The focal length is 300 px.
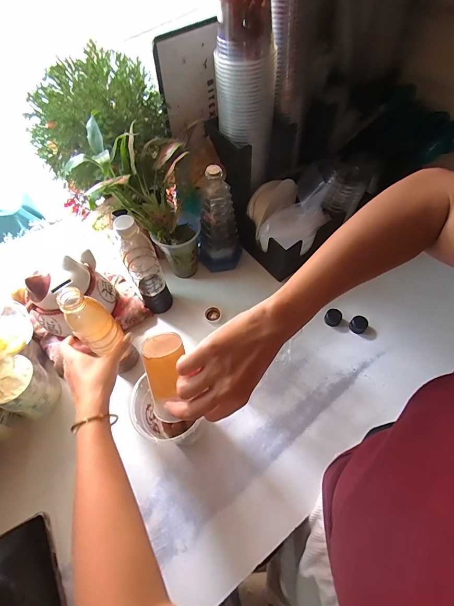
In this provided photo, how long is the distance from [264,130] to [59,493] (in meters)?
0.655

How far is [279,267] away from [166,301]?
0.237 m

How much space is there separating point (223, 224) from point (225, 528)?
484 millimetres

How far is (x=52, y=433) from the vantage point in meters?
0.496

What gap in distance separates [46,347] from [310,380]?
47.7 cm

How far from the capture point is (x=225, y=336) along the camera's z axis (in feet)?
0.908

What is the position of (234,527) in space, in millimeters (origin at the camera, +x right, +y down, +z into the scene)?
(10, 314, 424)

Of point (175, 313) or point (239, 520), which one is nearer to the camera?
point (239, 520)

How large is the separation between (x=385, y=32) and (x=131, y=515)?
937 millimetres

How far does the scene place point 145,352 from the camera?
0.305m

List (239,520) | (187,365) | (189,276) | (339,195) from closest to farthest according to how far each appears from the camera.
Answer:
(187,365), (239,520), (339,195), (189,276)

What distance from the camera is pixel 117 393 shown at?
1.732 ft

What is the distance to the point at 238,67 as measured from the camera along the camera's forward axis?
0.442 metres

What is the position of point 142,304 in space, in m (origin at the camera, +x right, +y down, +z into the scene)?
(-0.163, 0.004, 0.584)

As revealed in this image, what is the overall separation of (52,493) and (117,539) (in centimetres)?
27.1

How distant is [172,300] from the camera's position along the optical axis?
61.4cm

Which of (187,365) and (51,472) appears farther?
(51,472)

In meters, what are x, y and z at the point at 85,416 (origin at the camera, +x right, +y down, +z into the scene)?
(-0.158, 0.127, 0.340)

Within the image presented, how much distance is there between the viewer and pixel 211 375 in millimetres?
269

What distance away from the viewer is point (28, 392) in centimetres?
45.1

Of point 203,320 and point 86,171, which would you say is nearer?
point 86,171

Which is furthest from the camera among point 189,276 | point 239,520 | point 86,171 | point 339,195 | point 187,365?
point 189,276

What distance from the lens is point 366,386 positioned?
1.691ft
